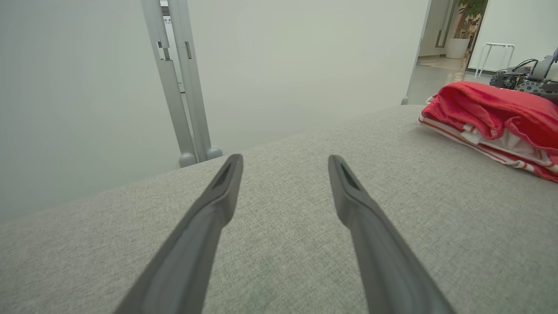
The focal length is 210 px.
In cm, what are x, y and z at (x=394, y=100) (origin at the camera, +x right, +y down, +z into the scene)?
(53.5, -22.6, 96.8)

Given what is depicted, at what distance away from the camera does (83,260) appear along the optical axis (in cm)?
14.5

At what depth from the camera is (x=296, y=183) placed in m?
0.223

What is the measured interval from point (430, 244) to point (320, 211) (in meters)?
0.086

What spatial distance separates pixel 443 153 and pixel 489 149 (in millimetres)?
56

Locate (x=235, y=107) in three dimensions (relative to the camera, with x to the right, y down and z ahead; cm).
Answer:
(-11.6, -11.3, 57.3)

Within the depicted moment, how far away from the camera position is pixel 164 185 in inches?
9.04

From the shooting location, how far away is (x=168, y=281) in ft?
0.174

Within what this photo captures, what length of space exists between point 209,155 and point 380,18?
730mm

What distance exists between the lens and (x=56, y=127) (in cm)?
39.5

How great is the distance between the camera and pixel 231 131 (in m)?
0.598

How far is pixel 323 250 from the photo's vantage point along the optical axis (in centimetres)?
15.1

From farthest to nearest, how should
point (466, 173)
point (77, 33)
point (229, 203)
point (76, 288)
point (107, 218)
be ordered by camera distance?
point (77, 33)
point (466, 173)
point (107, 218)
point (76, 288)
point (229, 203)

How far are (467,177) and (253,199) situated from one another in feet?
0.793

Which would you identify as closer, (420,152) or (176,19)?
(420,152)

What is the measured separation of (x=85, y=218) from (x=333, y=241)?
0.218 m

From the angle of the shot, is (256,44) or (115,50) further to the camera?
(256,44)

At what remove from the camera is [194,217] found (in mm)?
70

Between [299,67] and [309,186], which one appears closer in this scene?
[309,186]

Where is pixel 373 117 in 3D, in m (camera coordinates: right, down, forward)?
(0.193, -0.063, 0.428)

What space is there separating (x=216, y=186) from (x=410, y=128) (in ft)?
1.292

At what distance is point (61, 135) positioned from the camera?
405 mm

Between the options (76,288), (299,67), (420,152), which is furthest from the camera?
(299,67)
